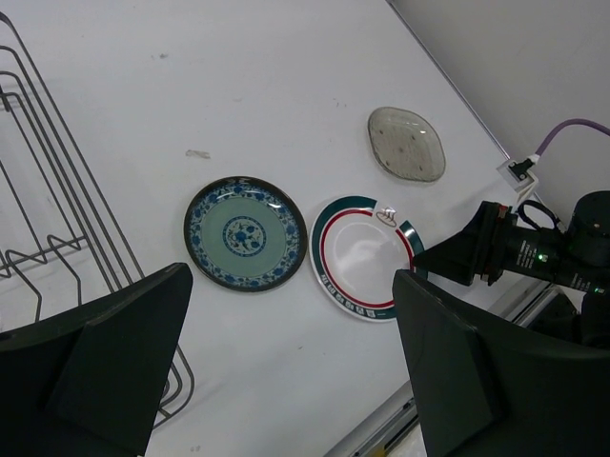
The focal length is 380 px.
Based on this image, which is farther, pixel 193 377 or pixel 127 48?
pixel 127 48

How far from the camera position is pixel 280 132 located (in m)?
0.550

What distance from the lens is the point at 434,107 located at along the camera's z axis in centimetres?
70.7

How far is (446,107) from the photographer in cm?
72.1

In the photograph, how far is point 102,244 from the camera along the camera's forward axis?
402 mm

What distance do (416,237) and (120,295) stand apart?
0.488m

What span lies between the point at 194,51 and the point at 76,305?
39.3 cm

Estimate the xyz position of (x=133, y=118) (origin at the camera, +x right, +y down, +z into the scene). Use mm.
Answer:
(-218, -145, 474)

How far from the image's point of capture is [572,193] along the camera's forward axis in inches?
28.32

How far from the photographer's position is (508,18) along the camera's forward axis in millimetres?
692

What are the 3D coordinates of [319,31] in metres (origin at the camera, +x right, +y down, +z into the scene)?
(0.027, -0.363, 0.674)

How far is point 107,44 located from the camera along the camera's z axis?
0.504m

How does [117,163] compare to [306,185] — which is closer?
[117,163]

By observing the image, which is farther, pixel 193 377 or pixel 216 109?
pixel 216 109

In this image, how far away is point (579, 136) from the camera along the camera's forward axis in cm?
67.5

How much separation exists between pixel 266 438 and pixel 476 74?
2.564 feet

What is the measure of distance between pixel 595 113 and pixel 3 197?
875mm

